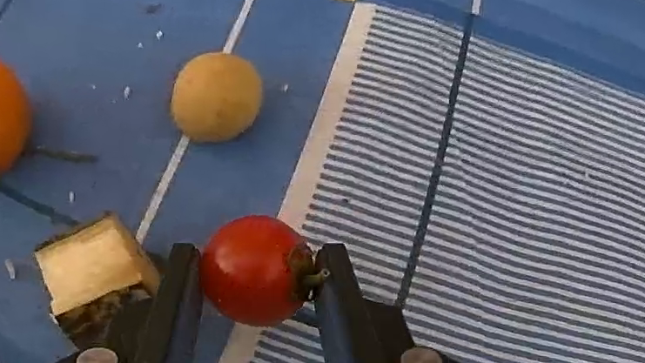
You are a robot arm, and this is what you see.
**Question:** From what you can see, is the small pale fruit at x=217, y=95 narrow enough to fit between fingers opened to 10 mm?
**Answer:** No.

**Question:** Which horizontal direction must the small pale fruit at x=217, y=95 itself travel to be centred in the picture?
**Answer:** Right.

